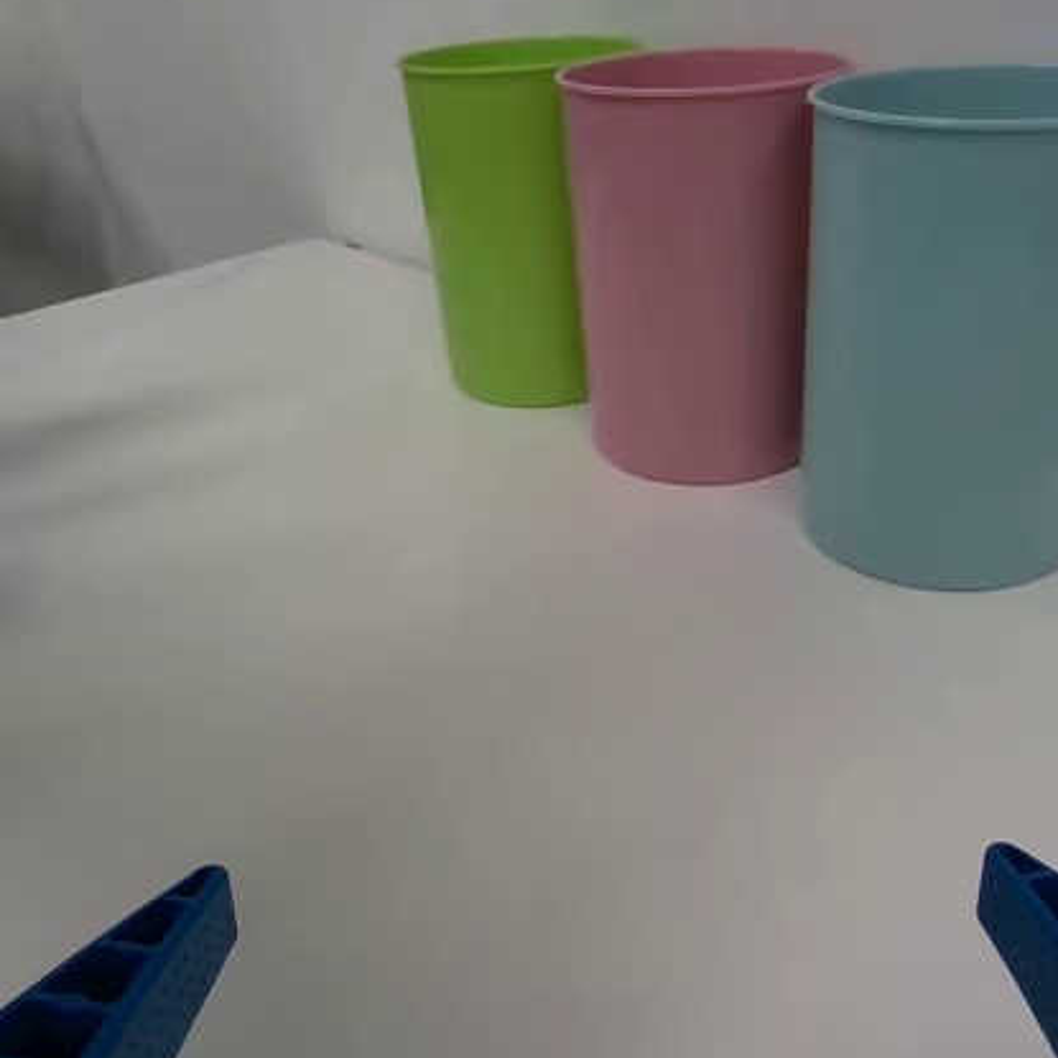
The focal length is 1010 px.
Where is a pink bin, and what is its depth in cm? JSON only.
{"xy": [689, 205], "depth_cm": 51.5}
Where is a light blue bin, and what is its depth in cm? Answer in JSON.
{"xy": [975, 284], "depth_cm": 41.8}
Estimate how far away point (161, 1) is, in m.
1.180
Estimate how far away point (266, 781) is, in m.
0.420
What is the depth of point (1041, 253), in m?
0.406
